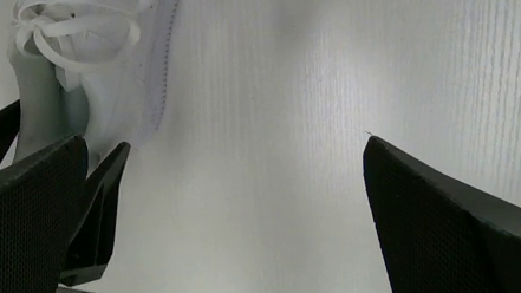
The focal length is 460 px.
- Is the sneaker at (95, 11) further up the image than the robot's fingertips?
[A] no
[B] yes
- B
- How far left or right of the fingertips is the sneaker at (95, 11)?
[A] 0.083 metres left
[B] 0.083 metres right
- A
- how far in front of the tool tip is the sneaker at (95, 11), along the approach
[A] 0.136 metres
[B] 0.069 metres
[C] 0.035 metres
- A
